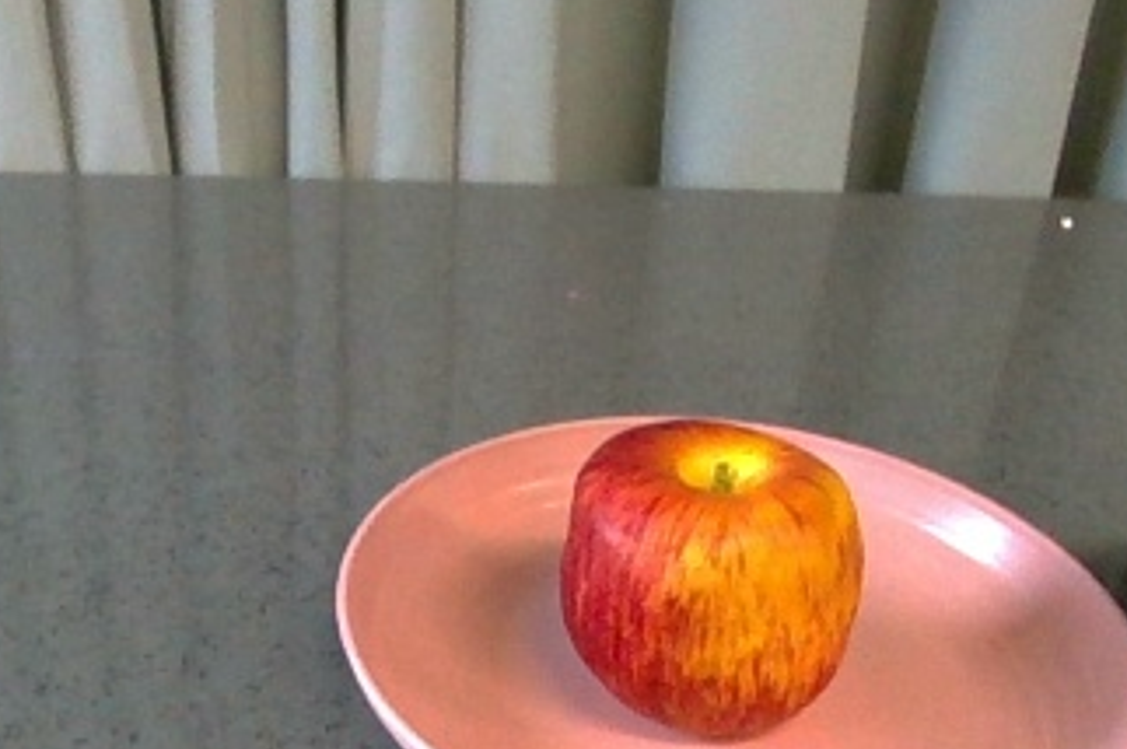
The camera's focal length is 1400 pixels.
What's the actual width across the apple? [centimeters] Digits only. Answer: 6.6
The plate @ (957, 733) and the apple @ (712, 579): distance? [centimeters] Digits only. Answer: 8.7
